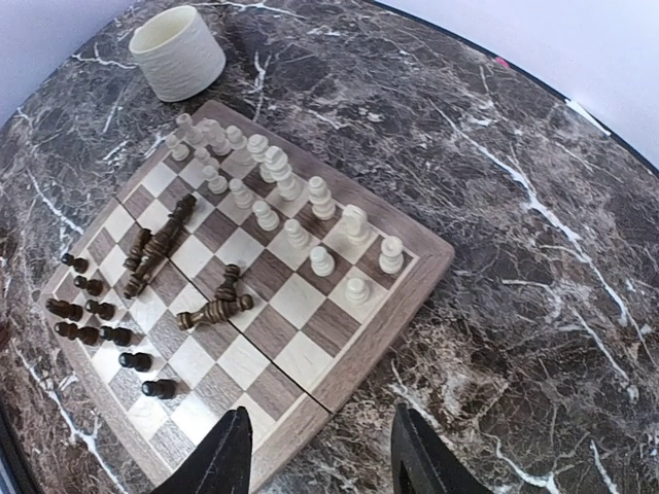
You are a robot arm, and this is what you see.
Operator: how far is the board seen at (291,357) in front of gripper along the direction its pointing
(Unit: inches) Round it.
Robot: about 5 in
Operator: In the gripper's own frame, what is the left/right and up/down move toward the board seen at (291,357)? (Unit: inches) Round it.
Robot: left: 1 in, down: 3 in
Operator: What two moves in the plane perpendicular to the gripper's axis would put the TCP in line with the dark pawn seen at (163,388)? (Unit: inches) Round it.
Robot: left: 5 in, down: 4 in
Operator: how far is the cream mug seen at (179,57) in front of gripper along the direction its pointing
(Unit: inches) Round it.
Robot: about 13 in
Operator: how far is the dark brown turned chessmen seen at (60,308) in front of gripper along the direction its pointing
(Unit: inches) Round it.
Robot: about 5 in
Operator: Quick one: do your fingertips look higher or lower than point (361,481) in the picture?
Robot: higher
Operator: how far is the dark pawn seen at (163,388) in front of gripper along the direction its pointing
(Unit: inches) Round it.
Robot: about 4 in
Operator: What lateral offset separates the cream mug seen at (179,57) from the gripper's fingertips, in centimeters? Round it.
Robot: left: 16 cm
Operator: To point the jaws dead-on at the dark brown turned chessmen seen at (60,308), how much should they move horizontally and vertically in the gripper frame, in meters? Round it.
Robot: left: 0.23 m, down: 0.07 m
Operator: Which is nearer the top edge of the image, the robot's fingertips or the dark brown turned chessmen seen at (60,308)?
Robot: the dark brown turned chessmen seen at (60,308)
